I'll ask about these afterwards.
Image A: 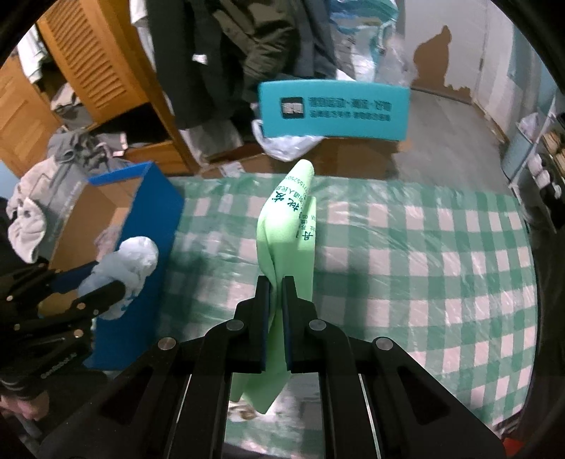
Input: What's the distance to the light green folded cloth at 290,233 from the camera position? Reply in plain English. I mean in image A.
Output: Looks like 12.7 centimetres.
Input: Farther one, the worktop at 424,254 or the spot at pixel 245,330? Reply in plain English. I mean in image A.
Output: The worktop at 424,254 is the farther one.
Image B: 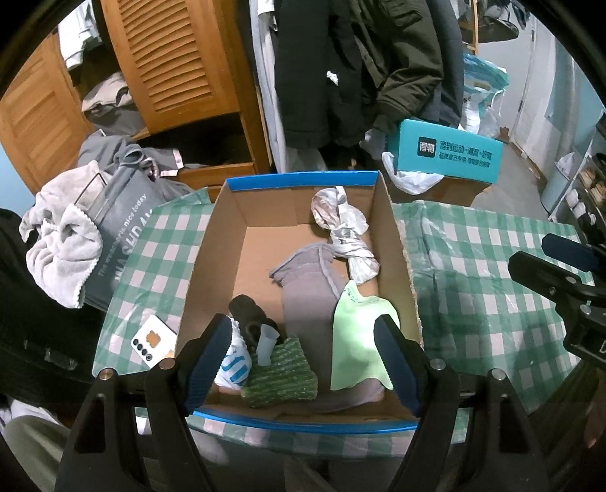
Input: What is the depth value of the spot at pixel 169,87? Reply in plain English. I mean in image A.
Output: It's 46.2 centimetres away.
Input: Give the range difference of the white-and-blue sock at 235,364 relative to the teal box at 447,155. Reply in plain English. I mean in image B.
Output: Depth difference is -24.0 centimetres.
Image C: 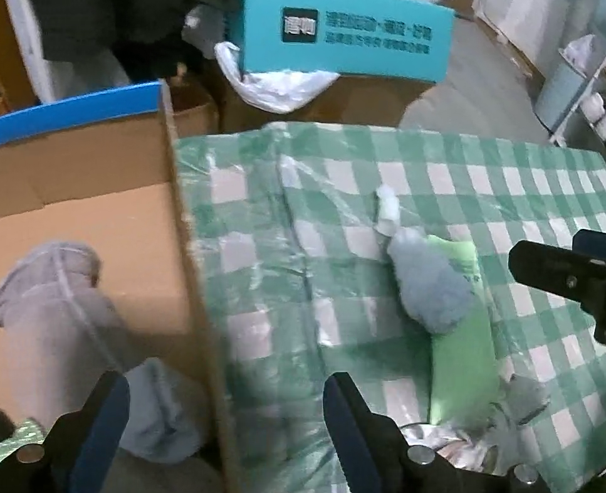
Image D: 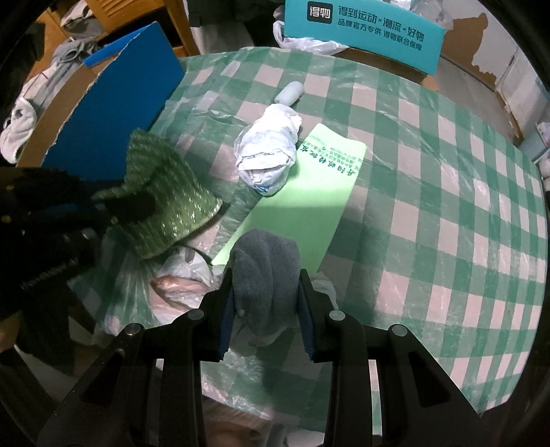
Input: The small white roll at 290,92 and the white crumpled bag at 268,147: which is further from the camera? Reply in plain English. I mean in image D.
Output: The small white roll is farther.
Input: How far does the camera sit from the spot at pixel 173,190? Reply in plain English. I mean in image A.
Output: It's roughly 34.1 centimetres from the lens.
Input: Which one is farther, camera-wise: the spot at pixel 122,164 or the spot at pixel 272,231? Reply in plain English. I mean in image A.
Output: I think the spot at pixel 122,164.
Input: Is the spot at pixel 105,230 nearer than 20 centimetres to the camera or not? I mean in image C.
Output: No.
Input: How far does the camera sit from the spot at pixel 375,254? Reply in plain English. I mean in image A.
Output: Depth: 27.4 centimetres.
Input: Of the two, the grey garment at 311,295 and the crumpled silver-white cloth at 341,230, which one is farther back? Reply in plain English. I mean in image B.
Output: The crumpled silver-white cloth sits farther back.
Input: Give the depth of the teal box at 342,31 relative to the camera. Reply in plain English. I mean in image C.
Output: The camera is 48.8 centimetres from the teal box at 342,31.
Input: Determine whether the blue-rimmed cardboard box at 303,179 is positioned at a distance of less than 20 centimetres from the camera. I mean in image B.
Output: No.
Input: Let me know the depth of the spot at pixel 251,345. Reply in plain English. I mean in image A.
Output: Depth: 7.1 centimetres.
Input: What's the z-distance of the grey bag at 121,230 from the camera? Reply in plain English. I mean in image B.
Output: It's about 40.8 centimetres away.
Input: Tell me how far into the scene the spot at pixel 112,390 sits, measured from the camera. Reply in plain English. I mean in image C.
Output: I'd estimate 8.8 centimetres.
